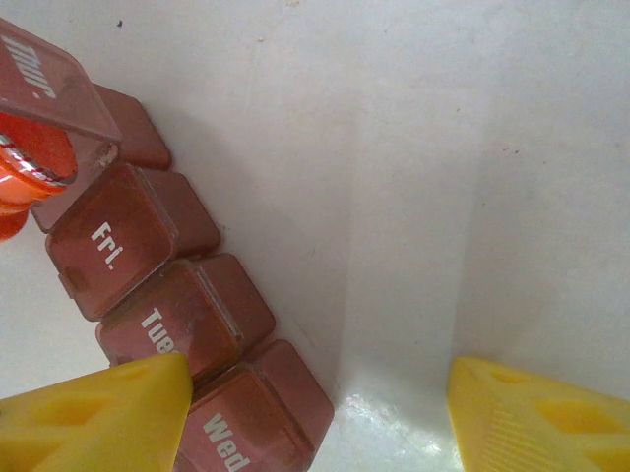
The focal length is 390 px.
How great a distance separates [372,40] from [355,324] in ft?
0.23

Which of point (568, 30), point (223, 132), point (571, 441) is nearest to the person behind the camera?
point (571, 441)

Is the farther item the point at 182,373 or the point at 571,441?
the point at 182,373

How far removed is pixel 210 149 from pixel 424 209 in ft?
0.20

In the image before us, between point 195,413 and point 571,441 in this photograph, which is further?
point 195,413

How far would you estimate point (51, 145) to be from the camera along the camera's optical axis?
8.3 centimetres

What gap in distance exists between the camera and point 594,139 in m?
0.08

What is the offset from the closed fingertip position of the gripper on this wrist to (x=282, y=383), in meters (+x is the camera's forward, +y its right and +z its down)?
(-0.002, -0.009, 0.002)

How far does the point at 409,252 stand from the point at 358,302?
0.060ft

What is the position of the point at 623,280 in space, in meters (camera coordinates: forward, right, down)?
(0.080, 0.065, 0.009)

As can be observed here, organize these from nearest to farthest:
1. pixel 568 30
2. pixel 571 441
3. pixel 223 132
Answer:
pixel 571 441
pixel 568 30
pixel 223 132

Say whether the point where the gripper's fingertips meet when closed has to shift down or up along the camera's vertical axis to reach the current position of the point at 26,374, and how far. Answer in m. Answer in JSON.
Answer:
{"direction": "down", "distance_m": 0.020}

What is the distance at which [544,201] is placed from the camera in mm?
83

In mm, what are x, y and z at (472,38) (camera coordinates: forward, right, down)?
(85, 36, -44)

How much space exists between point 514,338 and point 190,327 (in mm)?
75

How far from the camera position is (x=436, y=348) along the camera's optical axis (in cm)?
9.4

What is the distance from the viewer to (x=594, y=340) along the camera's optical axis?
0.08 meters

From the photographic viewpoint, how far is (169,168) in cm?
11.6

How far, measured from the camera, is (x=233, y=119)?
0.353 ft

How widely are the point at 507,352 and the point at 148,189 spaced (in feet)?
0.31

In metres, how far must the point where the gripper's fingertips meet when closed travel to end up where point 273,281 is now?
0.03

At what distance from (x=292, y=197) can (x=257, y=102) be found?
0.03 meters

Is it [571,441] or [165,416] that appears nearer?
[571,441]

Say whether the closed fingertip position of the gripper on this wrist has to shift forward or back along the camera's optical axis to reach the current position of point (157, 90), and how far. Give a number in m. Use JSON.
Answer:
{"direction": "forward", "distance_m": 0.022}

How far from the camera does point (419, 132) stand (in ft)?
0.30

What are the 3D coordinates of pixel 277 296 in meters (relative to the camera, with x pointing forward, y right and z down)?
(0.108, -0.010, 0.017)

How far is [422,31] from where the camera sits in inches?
3.50
